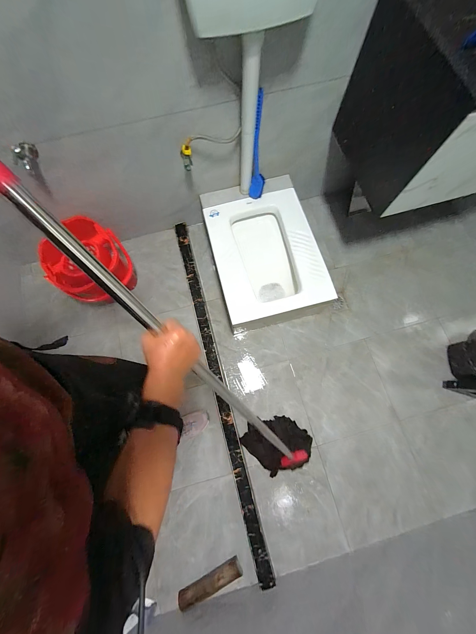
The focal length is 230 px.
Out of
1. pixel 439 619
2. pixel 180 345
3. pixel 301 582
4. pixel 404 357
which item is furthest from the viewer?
pixel 404 357

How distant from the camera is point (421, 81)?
35.07 inches

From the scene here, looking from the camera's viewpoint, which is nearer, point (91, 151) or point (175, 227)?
point (91, 151)

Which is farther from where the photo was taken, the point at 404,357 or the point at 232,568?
the point at 404,357

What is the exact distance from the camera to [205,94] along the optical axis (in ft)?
2.445

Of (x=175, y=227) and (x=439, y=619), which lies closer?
(x=439, y=619)

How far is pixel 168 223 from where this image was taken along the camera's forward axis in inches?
49.57

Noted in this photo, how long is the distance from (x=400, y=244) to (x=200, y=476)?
5.169 ft

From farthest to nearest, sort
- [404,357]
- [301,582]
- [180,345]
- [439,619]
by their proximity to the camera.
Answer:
[404,357], [301,582], [439,619], [180,345]

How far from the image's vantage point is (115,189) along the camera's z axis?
1.011 m

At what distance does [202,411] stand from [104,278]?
0.901 m

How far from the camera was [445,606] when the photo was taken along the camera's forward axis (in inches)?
31.38

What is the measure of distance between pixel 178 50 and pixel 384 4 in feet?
2.163

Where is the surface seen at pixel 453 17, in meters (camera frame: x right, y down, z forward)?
(0.692, -0.962, 0.750)

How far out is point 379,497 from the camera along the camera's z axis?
104.2 cm

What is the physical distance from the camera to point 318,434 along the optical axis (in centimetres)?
109.7

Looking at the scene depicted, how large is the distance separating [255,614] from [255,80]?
1.831 metres

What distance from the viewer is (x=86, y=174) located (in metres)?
0.921

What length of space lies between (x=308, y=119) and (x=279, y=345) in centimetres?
98.7

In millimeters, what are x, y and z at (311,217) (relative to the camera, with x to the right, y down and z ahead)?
(429, -580, 1369)

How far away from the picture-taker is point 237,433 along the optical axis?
42.31 inches

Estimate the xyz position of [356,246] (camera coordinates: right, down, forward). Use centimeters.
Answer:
(67.8, -40.5, 133.8)

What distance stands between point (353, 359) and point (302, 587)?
3.078 ft
